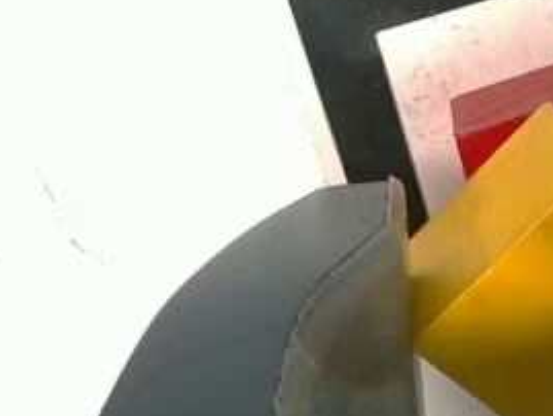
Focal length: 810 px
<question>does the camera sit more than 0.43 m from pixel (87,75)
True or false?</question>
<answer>False</answer>
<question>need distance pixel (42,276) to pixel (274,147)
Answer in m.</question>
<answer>0.077</answer>
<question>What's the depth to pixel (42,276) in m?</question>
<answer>0.236</answer>
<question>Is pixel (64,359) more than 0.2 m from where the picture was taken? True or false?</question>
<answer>True</answer>
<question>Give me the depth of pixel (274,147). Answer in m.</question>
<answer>0.212</answer>
